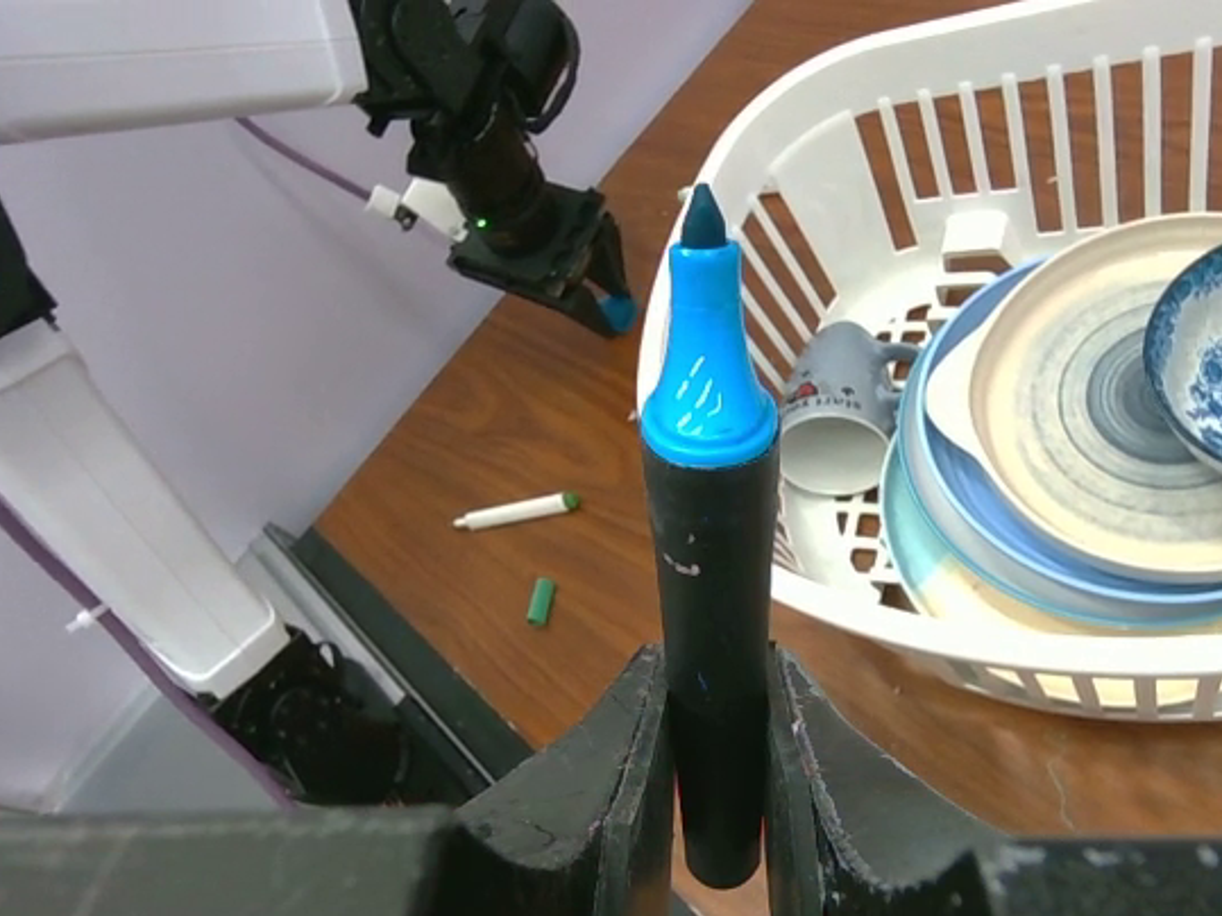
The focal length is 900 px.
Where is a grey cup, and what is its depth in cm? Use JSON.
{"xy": [837, 413], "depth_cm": 47.2}
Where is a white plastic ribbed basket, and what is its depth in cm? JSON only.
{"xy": [833, 209], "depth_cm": 52.5}
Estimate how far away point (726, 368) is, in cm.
9.5
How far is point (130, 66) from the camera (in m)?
0.364
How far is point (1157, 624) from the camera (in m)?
0.374
